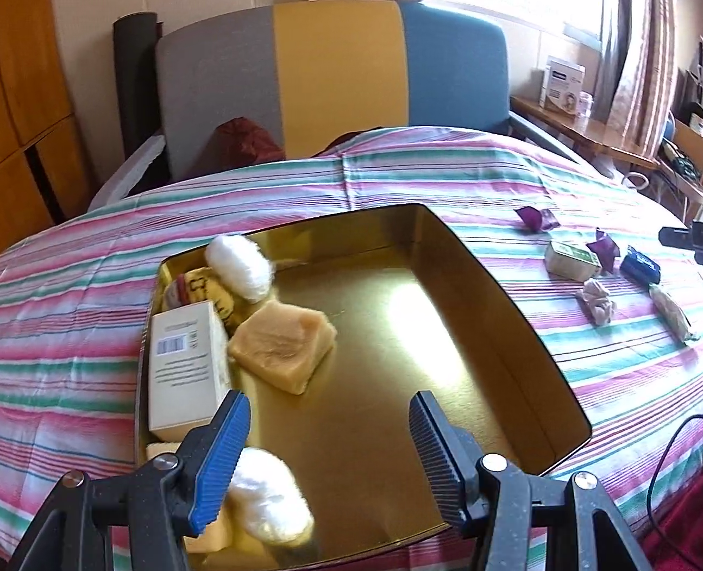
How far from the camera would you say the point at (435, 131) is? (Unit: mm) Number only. 556
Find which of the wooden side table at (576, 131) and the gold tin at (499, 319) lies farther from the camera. wooden side table
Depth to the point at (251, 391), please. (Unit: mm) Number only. 240
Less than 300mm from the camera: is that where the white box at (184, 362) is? Yes.
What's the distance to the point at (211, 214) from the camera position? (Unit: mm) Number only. 426
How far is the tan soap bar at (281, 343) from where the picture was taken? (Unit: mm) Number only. 229
